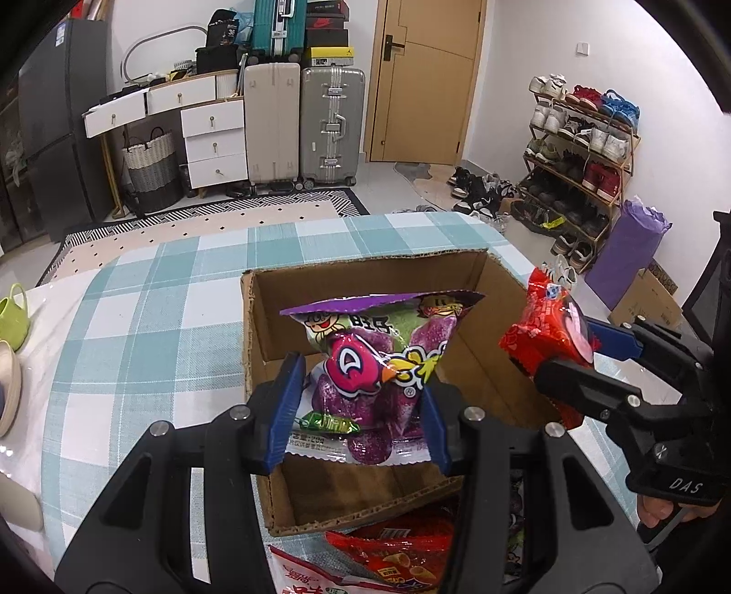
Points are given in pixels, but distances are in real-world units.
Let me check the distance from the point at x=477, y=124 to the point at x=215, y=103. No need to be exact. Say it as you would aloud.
Ninety-seven inches
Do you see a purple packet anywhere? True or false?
True
